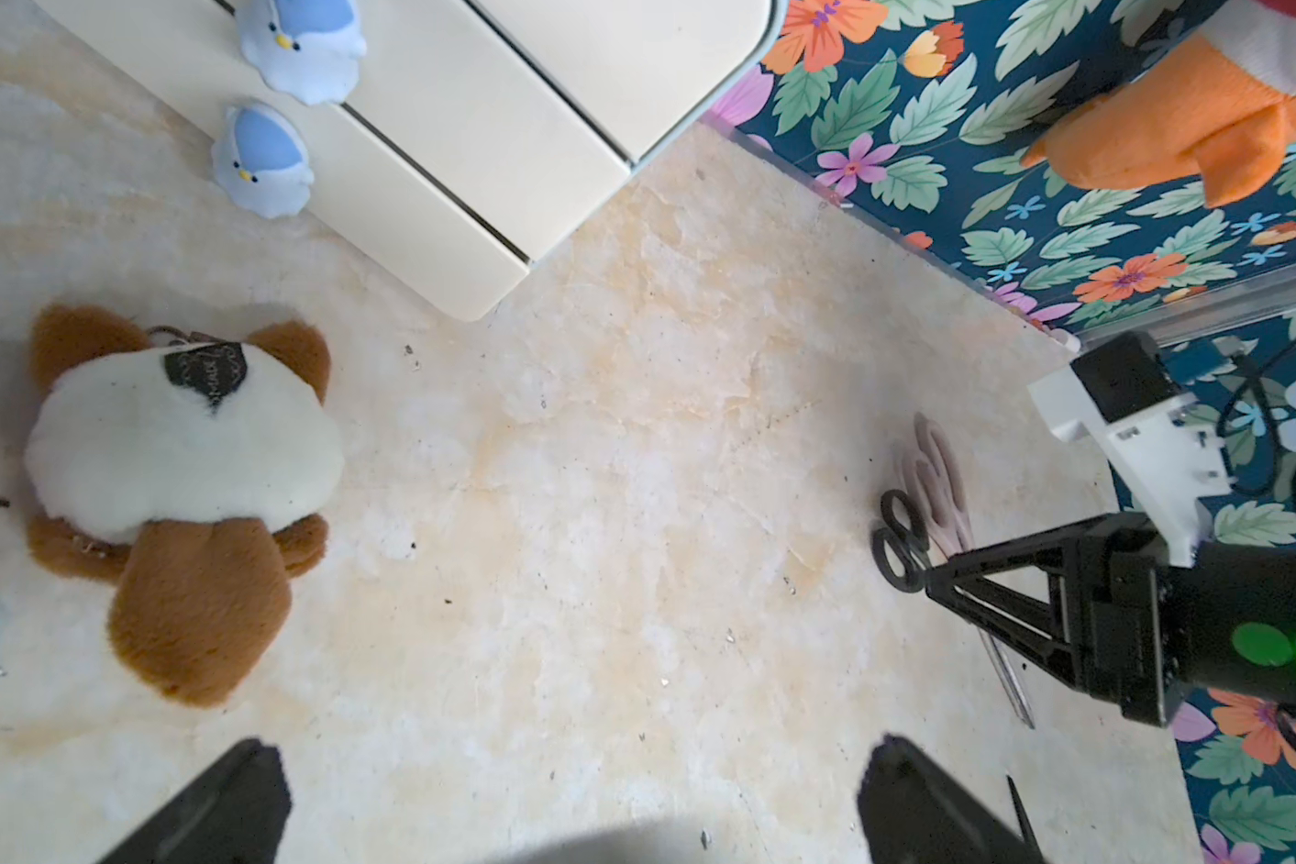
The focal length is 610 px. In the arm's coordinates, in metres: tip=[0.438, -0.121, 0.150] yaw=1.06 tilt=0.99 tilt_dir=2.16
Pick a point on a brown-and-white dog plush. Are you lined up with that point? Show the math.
Brown-and-white dog plush: at (187, 448)
Spot straight below the gripper: (351, 721)
Offset right in the image ≈ -0.060 m
Offset up in the image ≈ 0.065 m
Image right, in the arm's axes = (cos(yaw), sin(yaw)) = (cos(1.06), sin(1.06)) = (0.489, 0.872)
Image up, in the arm's axes = (-sin(yaw), cos(yaw)) = (-0.872, 0.489)
Move = offset right * image right + offset up * image up = -0.060 * (0.489, 0.872) + 0.065 * (-0.872, 0.489) = (-0.086, -0.021) m
Goal = tip + move = (0.438, -0.121) + (-0.086, -0.021) = (0.352, -0.142) m
Length of the move = sqrt((-0.086)^2 + (-0.021)^2) = 0.089 m
Lined up (within 0.02 m)? 0.089 >= 0.02, so no
